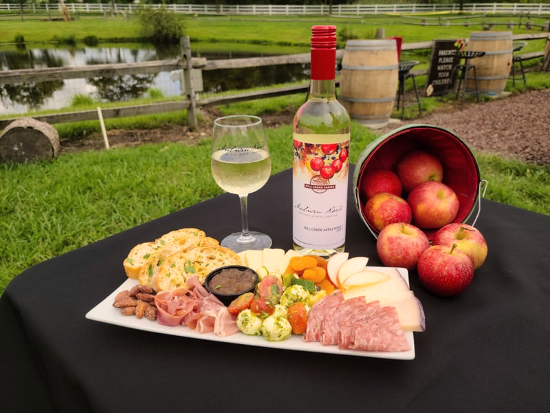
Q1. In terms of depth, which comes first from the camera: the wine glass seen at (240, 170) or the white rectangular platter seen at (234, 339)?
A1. The white rectangular platter

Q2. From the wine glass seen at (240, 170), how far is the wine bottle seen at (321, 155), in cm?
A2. Approximately 13.1 cm

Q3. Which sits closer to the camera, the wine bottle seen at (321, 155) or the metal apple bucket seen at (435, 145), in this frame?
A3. The wine bottle

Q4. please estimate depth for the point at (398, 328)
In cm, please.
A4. Approximately 54.1 cm

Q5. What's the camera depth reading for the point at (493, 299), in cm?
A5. Approximately 65.4 cm

